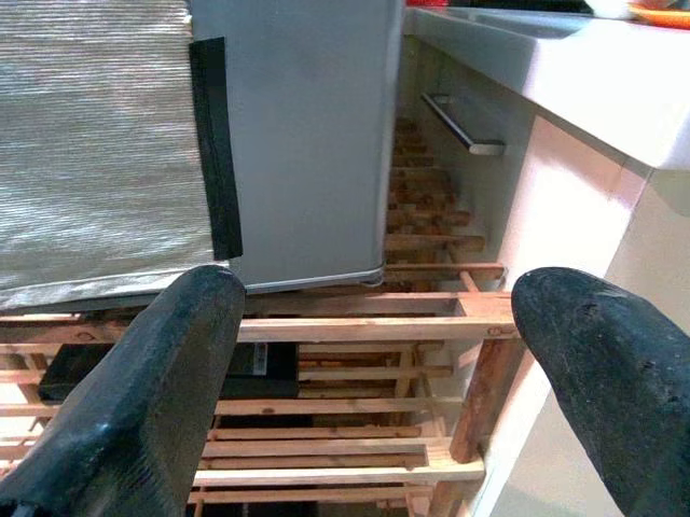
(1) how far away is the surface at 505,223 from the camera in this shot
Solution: Close to 14.9 in.
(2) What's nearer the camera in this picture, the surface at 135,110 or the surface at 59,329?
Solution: The surface at 135,110 is the nearer one.
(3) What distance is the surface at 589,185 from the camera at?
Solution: The surface at 589,185 sits about 10.0 in away.
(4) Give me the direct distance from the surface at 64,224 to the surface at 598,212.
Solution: About 11.9 in.
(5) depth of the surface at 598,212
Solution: Approximately 9.7 in.
